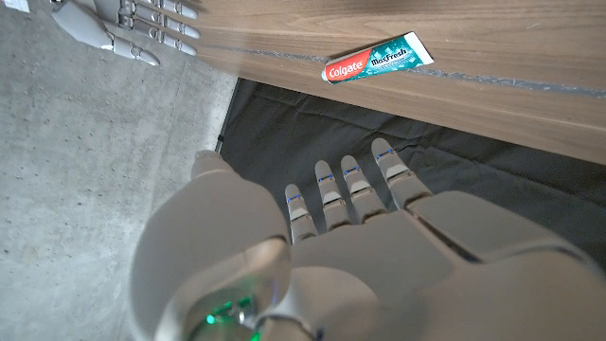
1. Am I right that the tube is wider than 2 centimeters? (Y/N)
Y.
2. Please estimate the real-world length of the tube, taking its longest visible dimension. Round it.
Approximately 16 centimeters.
